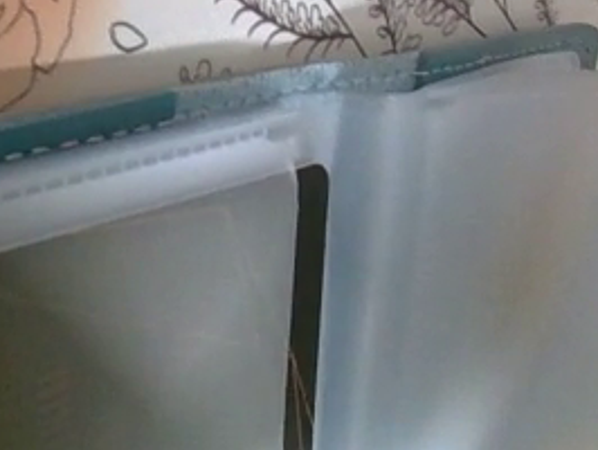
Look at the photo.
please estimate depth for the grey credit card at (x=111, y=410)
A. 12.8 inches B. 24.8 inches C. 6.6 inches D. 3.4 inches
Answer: D
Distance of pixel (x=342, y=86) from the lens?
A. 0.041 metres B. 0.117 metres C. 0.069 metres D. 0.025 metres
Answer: B
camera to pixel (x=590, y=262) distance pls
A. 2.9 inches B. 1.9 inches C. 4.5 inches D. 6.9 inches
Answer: C
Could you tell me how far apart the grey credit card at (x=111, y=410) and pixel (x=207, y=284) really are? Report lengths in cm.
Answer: 1.6 centimetres
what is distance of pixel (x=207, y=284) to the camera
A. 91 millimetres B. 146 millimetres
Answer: A
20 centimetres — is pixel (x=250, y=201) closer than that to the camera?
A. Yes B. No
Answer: A
